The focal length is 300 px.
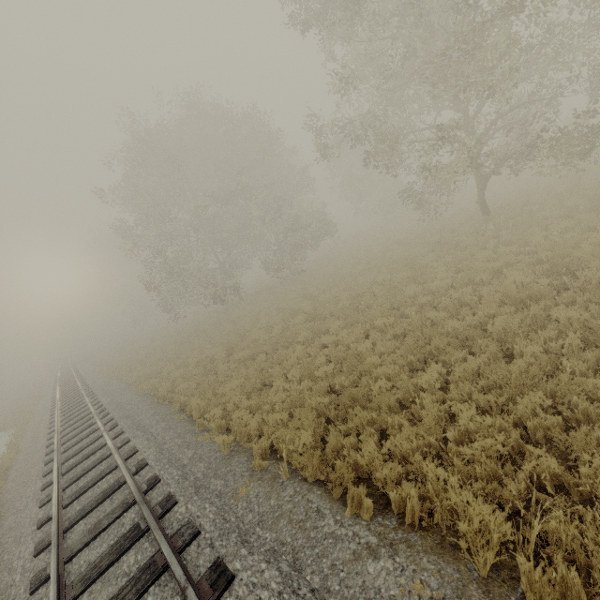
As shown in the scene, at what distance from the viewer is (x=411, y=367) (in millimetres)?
7652

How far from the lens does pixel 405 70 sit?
17.2 m

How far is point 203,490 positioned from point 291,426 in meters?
2.18

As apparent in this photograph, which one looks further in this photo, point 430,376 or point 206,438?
point 206,438

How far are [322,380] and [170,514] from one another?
472 centimetres

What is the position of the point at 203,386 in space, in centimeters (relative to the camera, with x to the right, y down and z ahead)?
(-390, 352, 1216)

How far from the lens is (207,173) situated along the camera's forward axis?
88.2ft

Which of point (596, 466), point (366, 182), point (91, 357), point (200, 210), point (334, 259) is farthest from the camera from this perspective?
point (91, 357)

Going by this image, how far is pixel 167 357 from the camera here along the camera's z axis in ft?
71.3

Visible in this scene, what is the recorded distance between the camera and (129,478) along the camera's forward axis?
7.05 m

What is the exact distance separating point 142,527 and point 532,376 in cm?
755

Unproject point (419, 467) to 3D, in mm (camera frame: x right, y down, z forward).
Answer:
(1935, 2708, 4855)

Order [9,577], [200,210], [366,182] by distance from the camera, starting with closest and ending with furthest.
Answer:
1. [9,577]
2. [200,210]
3. [366,182]

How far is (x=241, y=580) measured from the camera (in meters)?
3.91

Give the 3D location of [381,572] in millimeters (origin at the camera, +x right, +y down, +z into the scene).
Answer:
(930, 3124, 3441)

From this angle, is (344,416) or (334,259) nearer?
(344,416)

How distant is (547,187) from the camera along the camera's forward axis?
1589 cm

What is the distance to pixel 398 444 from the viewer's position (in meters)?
5.21

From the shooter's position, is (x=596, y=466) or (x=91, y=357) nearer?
(x=596, y=466)

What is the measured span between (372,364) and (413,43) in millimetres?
12741

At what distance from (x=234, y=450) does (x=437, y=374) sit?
4.91 m

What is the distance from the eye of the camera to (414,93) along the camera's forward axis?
18750 mm
